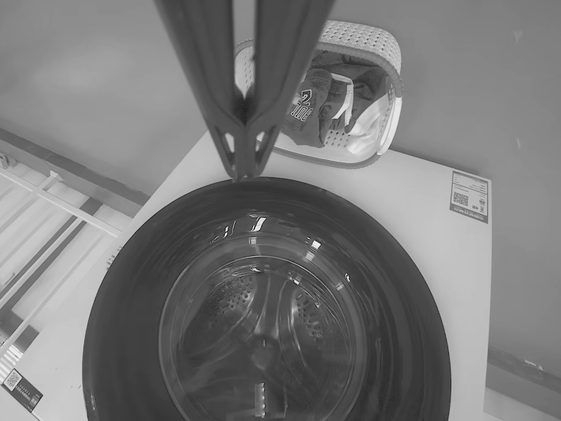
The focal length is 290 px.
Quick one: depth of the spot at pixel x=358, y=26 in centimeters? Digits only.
45.8
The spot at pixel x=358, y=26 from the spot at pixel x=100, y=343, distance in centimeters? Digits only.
60.8
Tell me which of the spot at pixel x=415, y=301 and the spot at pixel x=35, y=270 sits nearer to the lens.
spot at pixel x=415, y=301
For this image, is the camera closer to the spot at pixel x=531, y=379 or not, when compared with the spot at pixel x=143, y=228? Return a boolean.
False
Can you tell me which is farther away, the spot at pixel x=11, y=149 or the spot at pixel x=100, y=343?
spot at pixel x=11, y=149
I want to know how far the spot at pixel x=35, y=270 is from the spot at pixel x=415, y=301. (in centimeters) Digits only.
186.6
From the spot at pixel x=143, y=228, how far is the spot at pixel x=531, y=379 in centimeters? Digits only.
141.1
